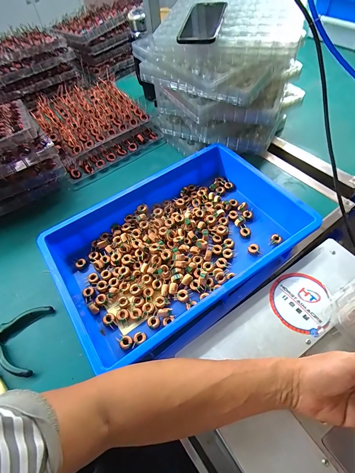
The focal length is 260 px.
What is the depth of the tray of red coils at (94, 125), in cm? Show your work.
Edges: (61, 161), (148, 115)
Real span ≈ 29.0 cm
Span in pixels = √((148 - 61)² + (161 - 115)²) = 98 px
Distance from the camera = focal length × real span / span in pixels = 260 × 29.0 / 98 = 76.9 cm
